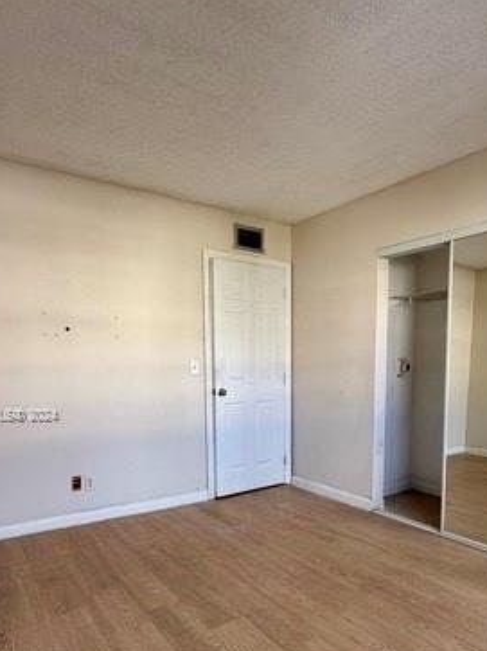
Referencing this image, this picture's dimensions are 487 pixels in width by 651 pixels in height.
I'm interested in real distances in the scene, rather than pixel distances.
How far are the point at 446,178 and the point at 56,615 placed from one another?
3572 mm

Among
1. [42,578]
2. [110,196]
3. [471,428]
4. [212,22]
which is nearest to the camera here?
[212,22]

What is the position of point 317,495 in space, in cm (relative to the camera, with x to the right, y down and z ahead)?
(70, 163, 411)

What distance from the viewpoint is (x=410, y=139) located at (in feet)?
9.88

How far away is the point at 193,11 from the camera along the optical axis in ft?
6.85

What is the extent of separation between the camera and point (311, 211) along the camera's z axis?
14.4ft

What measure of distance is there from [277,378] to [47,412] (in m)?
2.08

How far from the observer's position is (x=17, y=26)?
7.33 feet

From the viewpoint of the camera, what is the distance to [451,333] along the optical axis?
326cm

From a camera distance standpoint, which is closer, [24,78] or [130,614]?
[130,614]

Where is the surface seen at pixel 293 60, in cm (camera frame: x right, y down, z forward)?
(24, -113, 232)

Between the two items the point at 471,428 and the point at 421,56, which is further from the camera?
the point at 471,428

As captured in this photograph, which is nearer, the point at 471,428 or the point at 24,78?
the point at 24,78

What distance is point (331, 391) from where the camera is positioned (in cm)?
414

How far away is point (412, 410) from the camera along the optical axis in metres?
4.11

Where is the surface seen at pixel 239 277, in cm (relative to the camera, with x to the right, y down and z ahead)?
(-1, -37, 439)

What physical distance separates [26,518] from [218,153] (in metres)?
2.86

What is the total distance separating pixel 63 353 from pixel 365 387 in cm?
238

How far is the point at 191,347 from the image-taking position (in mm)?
4104

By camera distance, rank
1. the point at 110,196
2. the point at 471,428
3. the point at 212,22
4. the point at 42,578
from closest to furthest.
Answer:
the point at 212,22 → the point at 42,578 → the point at 471,428 → the point at 110,196

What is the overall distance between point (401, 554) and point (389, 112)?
263 cm

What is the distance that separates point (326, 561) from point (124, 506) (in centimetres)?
178

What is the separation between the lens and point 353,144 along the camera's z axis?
3.12 metres
